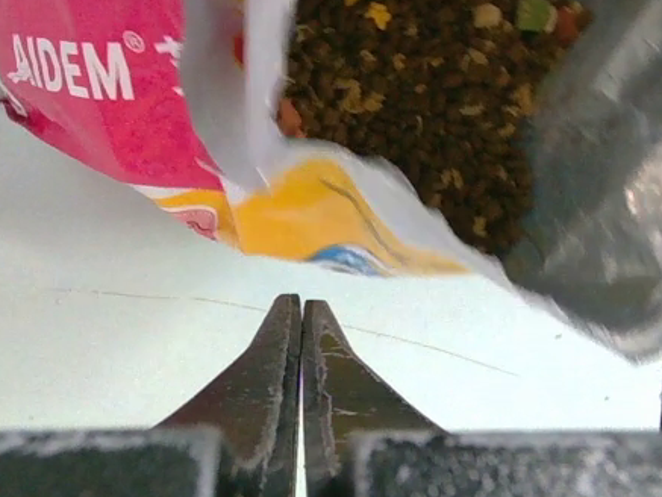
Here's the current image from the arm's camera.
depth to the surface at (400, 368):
36.7 centimetres
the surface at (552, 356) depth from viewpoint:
38.8 centimetres
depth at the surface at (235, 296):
35.8 centimetres
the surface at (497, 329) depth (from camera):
38.5 centimetres
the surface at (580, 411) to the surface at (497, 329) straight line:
6.7 centimetres
